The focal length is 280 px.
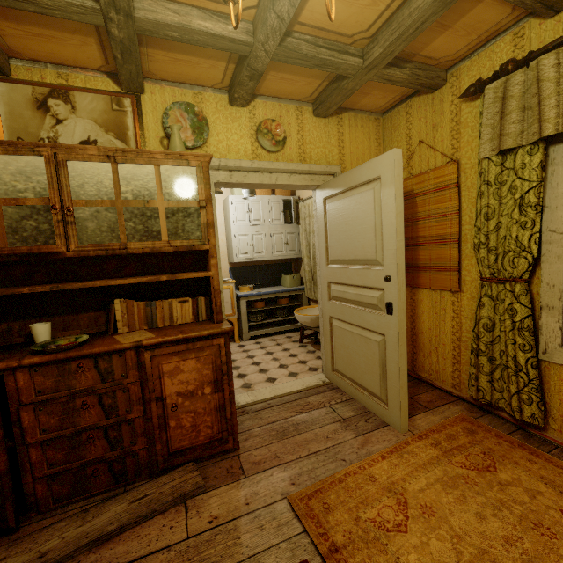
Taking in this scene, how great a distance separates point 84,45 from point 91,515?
2937mm

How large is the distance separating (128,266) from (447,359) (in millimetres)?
2963

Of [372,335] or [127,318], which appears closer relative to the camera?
[127,318]

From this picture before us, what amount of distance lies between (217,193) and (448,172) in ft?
8.58

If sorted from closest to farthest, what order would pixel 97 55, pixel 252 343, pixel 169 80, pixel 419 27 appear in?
pixel 419 27 < pixel 97 55 < pixel 169 80 < pixel 252 343

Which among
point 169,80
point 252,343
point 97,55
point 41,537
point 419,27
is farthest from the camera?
point 252,343

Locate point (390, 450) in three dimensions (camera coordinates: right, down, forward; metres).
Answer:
(0.77, 1.20, 2.00)

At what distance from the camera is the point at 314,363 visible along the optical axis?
3.66 meters

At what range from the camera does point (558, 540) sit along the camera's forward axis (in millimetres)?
1339

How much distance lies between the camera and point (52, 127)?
6.73ft

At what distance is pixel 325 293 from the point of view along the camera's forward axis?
298 centimetres

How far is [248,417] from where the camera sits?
2.55m

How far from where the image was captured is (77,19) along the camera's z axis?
1553mm

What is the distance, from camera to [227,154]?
2.54 m

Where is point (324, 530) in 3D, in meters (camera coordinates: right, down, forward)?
(0.22, 1.29, 1.46)

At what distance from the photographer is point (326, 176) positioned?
289 cm

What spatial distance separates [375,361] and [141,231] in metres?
2.05

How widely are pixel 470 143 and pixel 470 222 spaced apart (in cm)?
63

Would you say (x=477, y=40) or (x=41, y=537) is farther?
(x=477, y=40)

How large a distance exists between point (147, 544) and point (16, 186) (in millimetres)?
2088

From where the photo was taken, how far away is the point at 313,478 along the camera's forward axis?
5.98ft

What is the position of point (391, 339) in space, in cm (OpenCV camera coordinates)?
(84, 45, 215)
